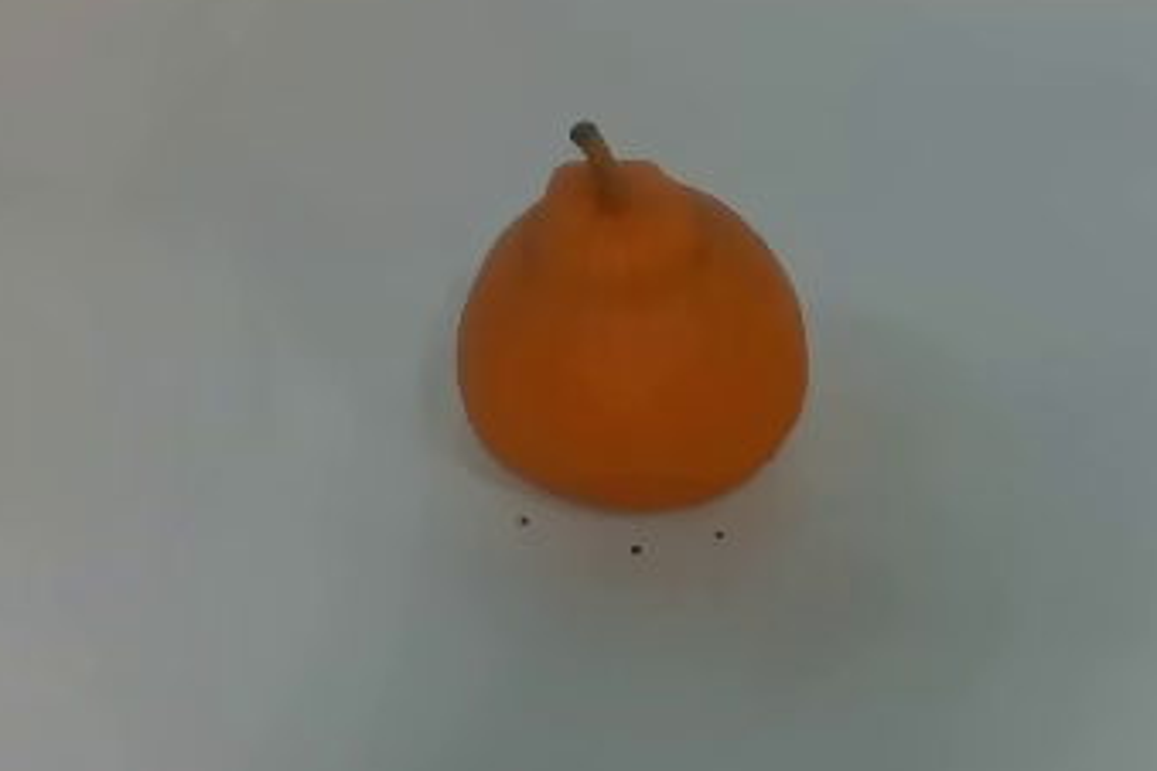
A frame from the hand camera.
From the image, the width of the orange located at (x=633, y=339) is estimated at 8 centimeters.
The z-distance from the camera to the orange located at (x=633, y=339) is 46 centimeters.
